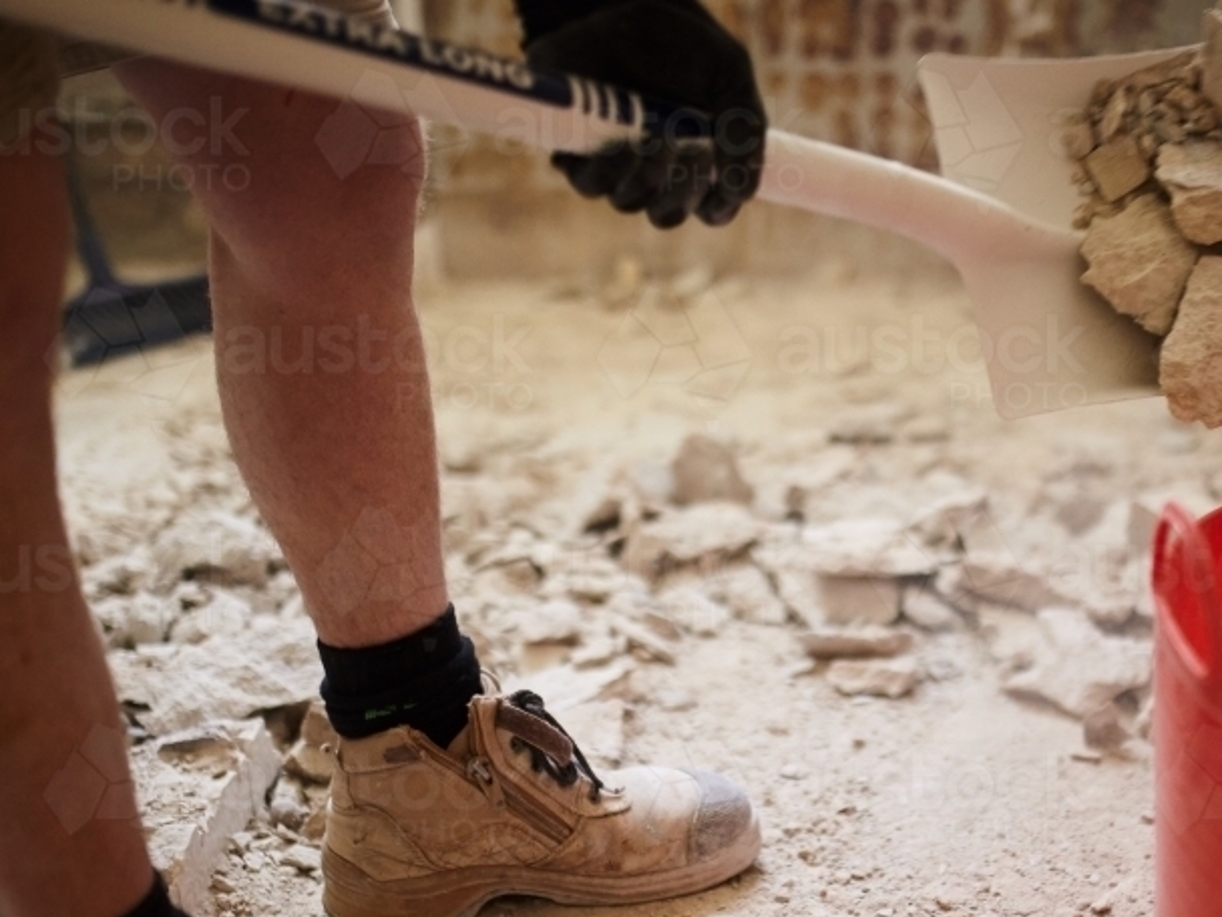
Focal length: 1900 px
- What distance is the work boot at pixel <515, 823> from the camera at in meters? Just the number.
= 1.2
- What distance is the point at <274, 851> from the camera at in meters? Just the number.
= 1.3
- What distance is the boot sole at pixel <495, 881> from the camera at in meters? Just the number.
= 1.2
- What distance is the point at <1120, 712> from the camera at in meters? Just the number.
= 1.5
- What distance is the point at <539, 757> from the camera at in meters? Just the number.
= 1.2
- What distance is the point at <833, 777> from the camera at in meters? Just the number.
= 1.4
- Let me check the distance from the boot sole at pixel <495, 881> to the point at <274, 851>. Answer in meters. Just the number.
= 0.2
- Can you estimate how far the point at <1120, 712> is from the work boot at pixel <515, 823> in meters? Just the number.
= 0.5
